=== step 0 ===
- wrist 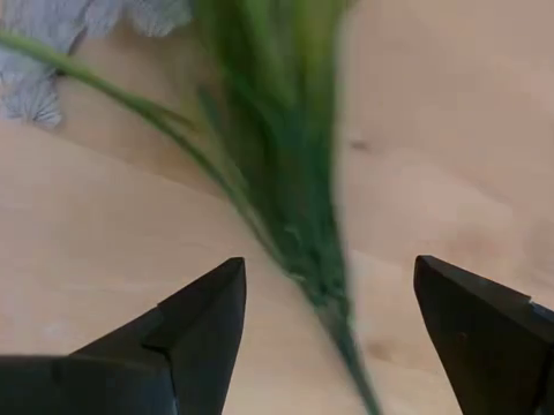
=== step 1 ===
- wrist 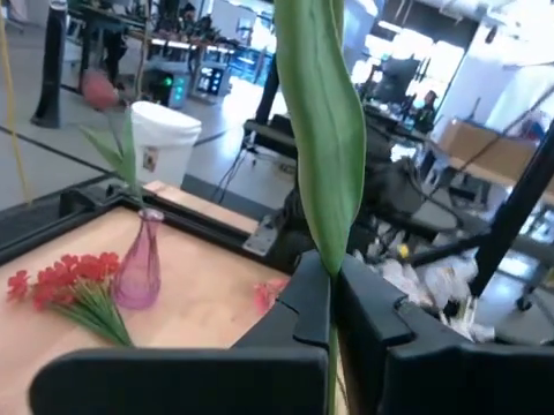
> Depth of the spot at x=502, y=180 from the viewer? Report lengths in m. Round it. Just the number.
2.21
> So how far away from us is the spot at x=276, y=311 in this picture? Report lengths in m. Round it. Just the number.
0.07
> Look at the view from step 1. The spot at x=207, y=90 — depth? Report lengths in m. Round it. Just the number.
5.18
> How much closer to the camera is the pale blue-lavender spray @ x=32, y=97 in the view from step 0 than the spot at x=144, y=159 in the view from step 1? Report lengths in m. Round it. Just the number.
2.52
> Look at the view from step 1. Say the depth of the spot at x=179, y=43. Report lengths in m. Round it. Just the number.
4.75
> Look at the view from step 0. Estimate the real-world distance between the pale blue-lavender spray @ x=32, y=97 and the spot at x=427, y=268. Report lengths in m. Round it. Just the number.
0.13
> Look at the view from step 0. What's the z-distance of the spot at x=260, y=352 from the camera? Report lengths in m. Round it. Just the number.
0.16
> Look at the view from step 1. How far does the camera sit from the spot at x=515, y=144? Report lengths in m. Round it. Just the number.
2.14
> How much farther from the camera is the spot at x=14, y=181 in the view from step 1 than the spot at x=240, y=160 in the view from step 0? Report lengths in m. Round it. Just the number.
2.31
